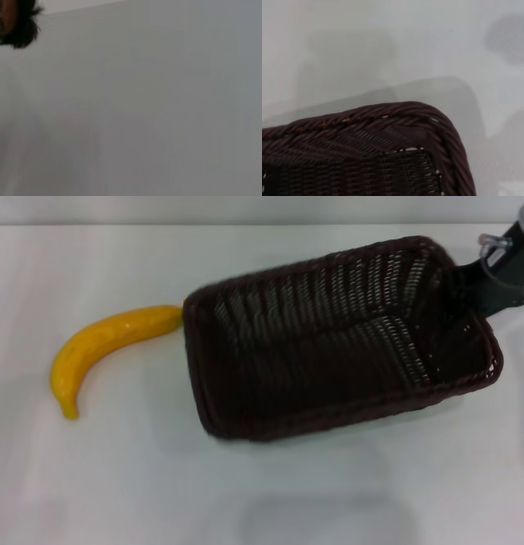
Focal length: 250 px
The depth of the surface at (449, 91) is 0.280 metres.
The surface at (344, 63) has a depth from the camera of 0.304 metres.
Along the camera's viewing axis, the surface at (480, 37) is 0.289 metres out.
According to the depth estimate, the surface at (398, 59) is 0.294 metres from the camera.
